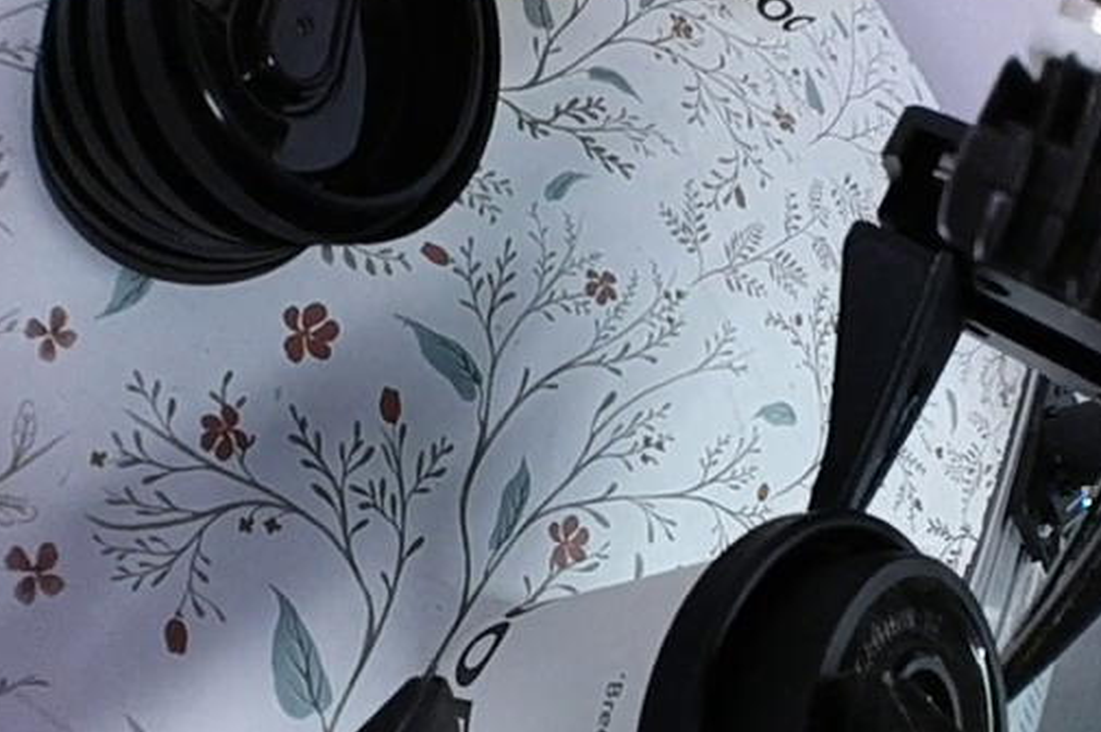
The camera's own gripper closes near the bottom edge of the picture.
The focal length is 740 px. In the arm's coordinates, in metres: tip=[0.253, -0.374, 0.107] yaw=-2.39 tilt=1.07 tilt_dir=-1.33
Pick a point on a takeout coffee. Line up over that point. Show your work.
Takeout coffee: at (587, 722)
Where the gripper would land: (659, 715)
Error right in the image ≈ 0.006 m (measured in the arm's xy plane; from this camera angle, the point appears left of the landing spot)
Error up in the image ≈ -0.003 m
Image right, in the arm's axes = (cos(yaw), sin(yaw)) = (cos(-2.39), sin(-2.39)) = (-0.731, -0.683)
Image up, in the arm's axes = (-sin(yaw), cos(yaw)) = (0.683, -0.731)
Move = error right × image right + error up × image up = 0.006 × (-0.731, -0.683) + (-0.003) × (0.683, -0.731) = (-0.006, -0.002) m
Target = tip + move = (0.253, -0.374) + (-0.006, -0.002) = (0.247, -0.376) m
Distance to move = √((-0.006)² + (-0.002)²) = 0.006 m
Already lined up (within 0.02 m)? 0.006 < 0.02, so yes
